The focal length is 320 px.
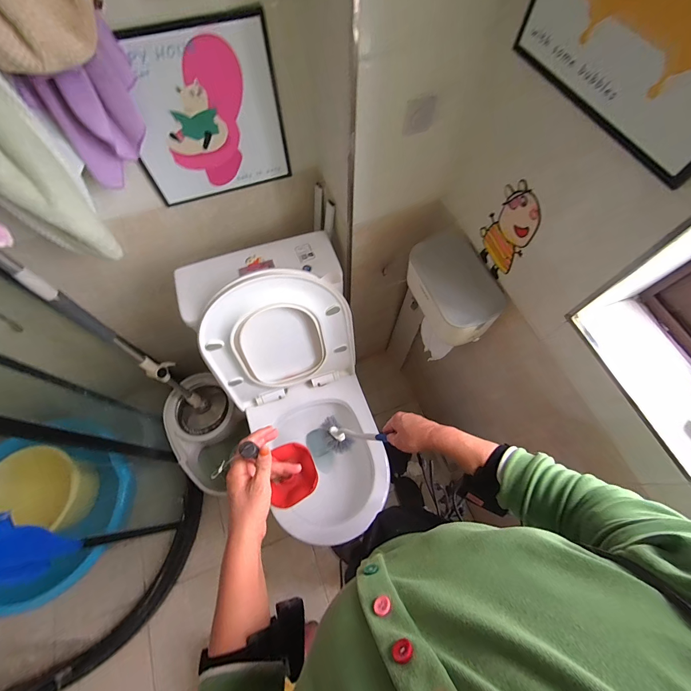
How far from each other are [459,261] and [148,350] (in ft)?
3.603

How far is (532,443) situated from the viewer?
73.5 centimetres

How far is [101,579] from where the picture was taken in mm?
1192

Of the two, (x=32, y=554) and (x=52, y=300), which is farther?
(x=52, y=300)

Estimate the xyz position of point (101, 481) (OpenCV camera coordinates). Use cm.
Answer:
(-101.9, 57.0, 132.7)

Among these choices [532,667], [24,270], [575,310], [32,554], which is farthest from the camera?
[24,270]

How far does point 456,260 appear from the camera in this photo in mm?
645

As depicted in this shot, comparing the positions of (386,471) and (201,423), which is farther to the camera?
(201,423)

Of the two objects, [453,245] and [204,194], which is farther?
[204,194]

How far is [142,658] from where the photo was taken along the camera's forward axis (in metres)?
1.103

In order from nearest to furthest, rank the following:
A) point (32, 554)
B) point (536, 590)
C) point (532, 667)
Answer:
point (532, 667)
point (536, 590)
point (32, 554)

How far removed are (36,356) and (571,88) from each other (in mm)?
1383

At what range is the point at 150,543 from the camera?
49.92 inches

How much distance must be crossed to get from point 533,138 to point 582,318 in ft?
0.936

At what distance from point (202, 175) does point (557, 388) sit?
863mm

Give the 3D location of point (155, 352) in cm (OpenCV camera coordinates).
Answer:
(-70.4, 2.6, 117.6)

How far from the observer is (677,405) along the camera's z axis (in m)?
0.445

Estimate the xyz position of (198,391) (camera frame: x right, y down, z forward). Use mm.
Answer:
(-527, 165, 1142)

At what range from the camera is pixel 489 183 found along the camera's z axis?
1.901 ft

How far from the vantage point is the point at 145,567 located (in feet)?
4.064

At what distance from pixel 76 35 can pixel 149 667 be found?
169.5 cm

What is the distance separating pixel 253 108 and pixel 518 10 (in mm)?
461

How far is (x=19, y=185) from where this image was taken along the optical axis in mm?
467
